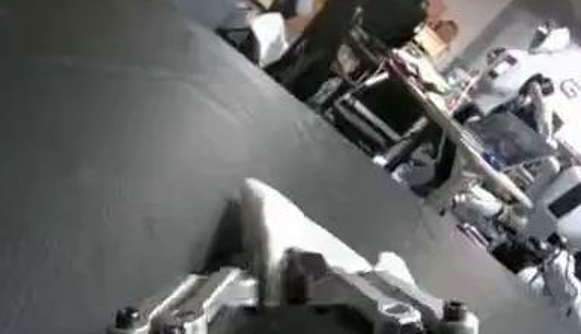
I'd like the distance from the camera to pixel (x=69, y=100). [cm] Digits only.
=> 25.7
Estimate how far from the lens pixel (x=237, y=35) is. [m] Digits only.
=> 3.849
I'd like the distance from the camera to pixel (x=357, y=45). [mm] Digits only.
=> 2338
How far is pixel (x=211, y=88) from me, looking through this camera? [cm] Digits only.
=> 41.0
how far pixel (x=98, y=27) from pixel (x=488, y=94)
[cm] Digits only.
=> 295.1
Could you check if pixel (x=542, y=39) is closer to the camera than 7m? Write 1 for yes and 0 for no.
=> 1
